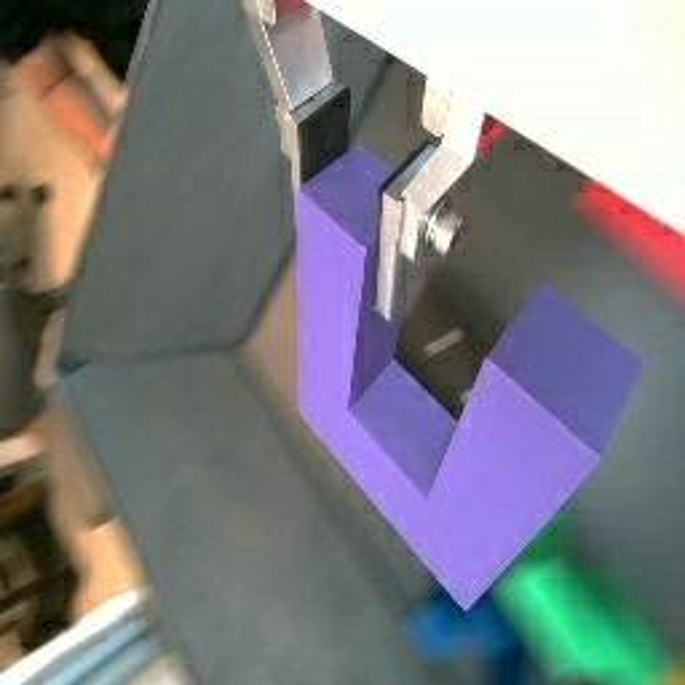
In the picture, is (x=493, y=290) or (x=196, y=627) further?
(x=196, y=627)

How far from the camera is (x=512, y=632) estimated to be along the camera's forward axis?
37.1 centimetres

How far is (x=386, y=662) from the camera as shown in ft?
1.427

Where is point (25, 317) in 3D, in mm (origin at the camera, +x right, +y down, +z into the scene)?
(-860, -52, 1148)

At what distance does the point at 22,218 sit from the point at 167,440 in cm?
239.9

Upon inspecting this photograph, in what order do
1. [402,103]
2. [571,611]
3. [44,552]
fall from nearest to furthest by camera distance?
[571,611] < [402,103] < [44,552]

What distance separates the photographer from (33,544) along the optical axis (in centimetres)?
229.5

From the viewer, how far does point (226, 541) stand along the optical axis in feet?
1.533

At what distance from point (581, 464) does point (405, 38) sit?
0.262ft

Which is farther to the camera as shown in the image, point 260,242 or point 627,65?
point 260,242

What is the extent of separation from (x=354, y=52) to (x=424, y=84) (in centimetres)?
7.5

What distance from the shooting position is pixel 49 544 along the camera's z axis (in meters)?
2.332

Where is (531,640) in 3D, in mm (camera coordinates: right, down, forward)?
(177, 202, 372)

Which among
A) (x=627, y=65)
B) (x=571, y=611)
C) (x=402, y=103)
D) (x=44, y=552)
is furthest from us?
(x=44, y=552)

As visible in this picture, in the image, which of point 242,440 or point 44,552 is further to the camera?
point 44,552

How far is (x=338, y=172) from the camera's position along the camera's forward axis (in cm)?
13.8

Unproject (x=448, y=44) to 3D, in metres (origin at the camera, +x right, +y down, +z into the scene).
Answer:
(0.020, -0.039, 0.072)

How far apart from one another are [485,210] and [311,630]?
0.366m

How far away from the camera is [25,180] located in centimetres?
226.7

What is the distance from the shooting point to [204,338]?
1.767 ft

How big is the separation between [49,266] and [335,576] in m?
2.348

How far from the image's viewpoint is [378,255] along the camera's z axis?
0.419 ft

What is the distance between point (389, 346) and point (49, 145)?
2.576 metres
